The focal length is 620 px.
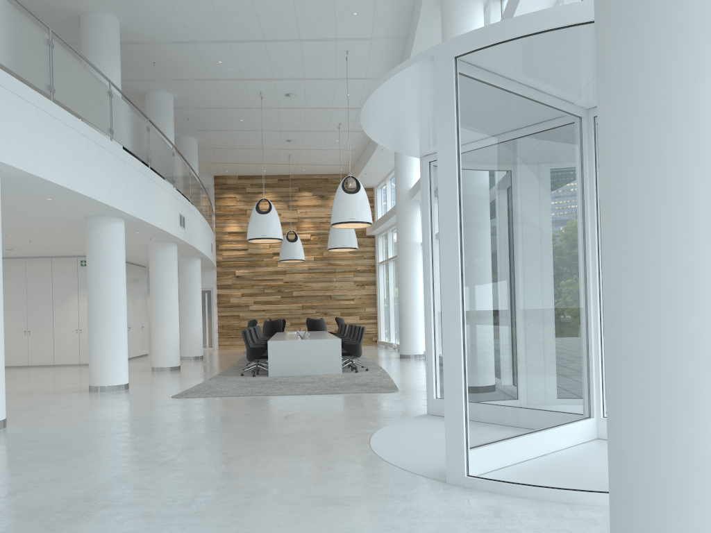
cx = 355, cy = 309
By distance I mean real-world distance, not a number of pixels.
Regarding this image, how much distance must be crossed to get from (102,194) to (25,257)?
926cm

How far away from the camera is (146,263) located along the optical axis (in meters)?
20.3

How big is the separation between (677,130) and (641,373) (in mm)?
837

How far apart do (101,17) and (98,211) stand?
353cm

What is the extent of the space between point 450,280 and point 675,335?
2390 mm

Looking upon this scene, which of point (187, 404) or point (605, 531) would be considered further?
point (187, 404)

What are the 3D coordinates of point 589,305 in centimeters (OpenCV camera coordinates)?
(148, -3, 390)

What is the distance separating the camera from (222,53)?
12731 millimetres

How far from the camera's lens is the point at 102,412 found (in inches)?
329

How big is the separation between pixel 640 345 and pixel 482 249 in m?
2.15

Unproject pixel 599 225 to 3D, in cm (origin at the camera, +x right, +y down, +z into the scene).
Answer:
(154, -52, 388)

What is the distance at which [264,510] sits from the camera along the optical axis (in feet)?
13.0

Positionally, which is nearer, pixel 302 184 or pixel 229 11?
pixel 229 11

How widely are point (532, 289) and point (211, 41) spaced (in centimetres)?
1038

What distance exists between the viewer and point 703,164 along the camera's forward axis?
2.03 m

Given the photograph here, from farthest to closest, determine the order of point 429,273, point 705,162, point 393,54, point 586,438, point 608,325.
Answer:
point 393,54 > point 429,273 > point 586,438 > point 608,325 > point 705,162

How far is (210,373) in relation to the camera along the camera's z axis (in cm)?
1374

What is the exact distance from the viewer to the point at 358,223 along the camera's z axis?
12495 mm

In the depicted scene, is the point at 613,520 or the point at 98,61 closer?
the point at 613,520

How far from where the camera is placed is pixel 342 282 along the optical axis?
23942 mm

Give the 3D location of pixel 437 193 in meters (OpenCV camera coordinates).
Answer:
(0.97, -1.38, 7.32)

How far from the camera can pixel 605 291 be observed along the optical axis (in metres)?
2.37

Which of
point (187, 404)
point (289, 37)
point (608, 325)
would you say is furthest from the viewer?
point (289, 37)
